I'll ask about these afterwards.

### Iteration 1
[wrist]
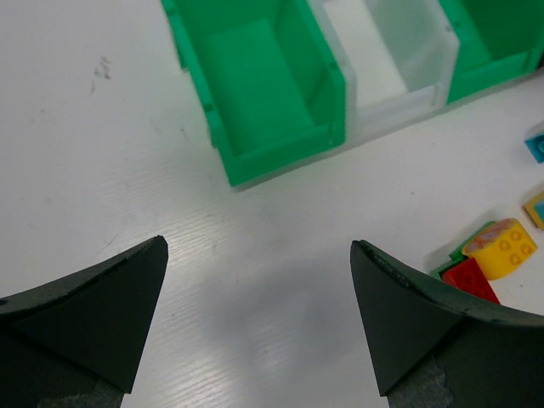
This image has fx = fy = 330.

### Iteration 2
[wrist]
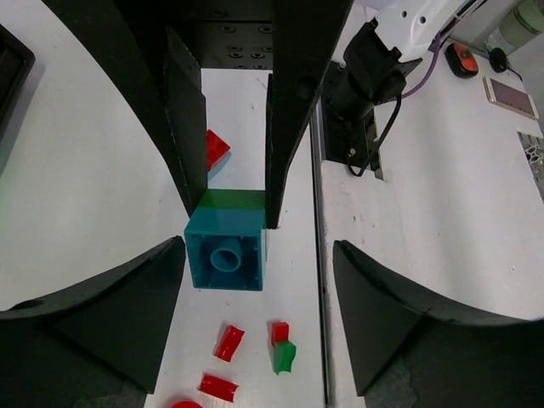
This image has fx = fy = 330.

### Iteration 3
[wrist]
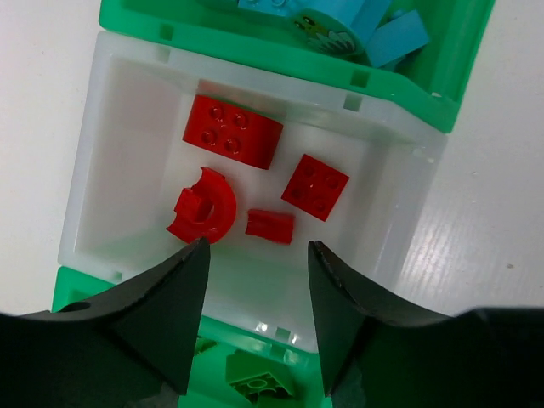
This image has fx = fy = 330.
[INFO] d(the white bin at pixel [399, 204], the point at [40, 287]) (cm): 28.6
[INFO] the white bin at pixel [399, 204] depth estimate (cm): 17.5
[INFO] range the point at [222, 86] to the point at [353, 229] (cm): 12.5
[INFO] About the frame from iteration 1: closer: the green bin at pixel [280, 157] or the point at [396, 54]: green bin at pixel [280, 157]
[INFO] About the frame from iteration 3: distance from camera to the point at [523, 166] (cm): 20.2
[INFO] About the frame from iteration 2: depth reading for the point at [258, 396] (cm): 33.3
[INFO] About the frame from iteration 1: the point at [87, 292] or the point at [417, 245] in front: point at [87, 292]
